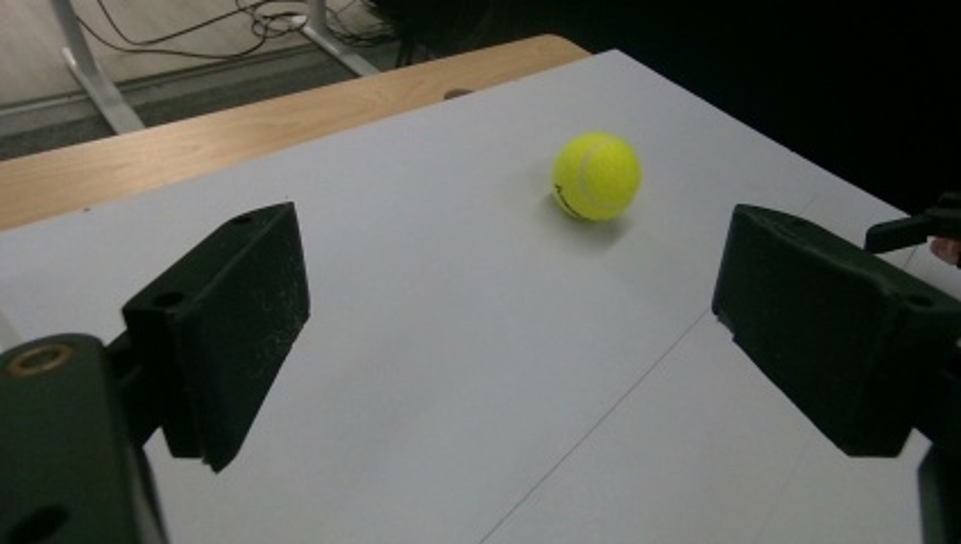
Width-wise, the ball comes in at 6.3 centimetres.
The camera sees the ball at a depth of 34.6 centimetres.
